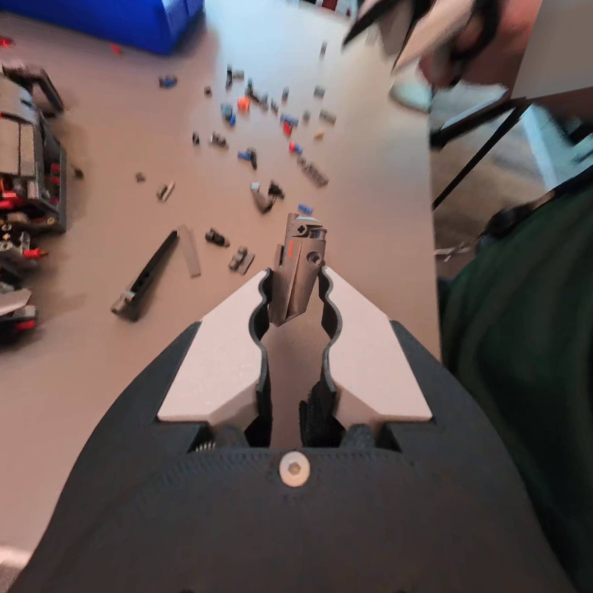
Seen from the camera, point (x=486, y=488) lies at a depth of 50 millimetres.
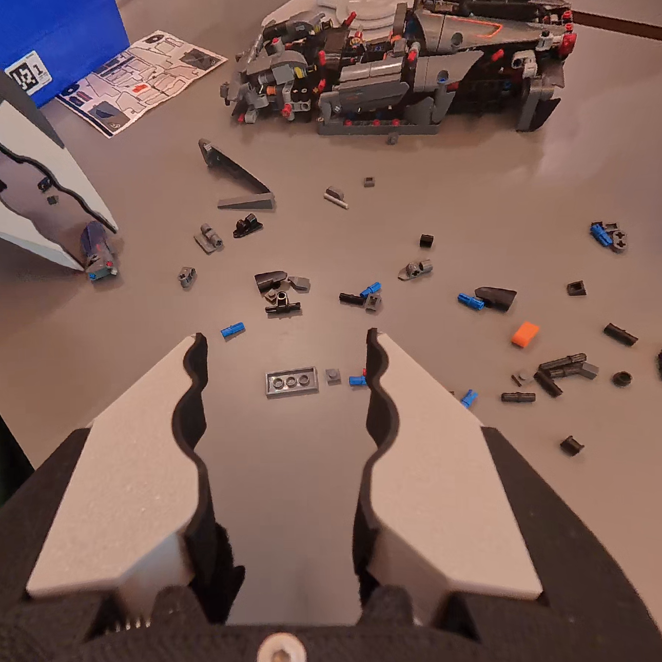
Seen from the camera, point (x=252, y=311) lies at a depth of 286 millimetres.
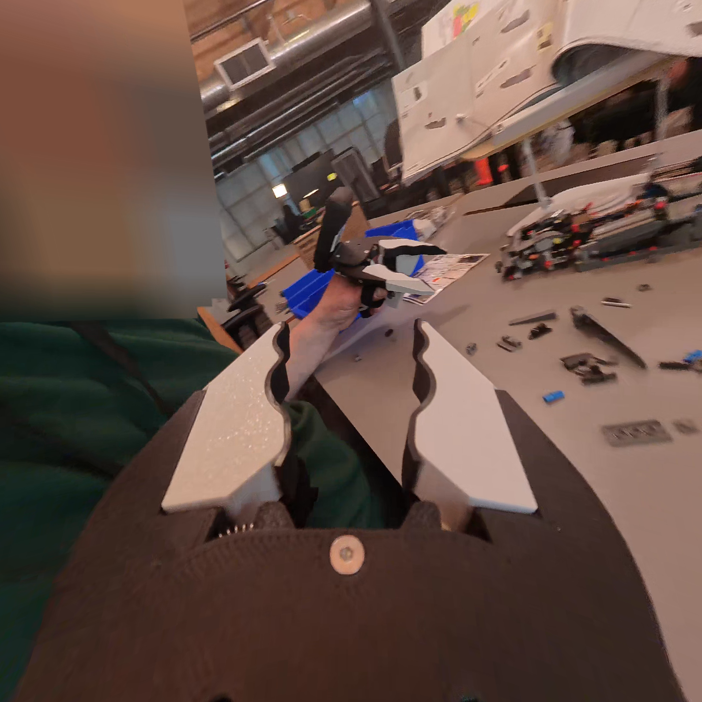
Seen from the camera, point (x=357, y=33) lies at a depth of 4248 millimetres.
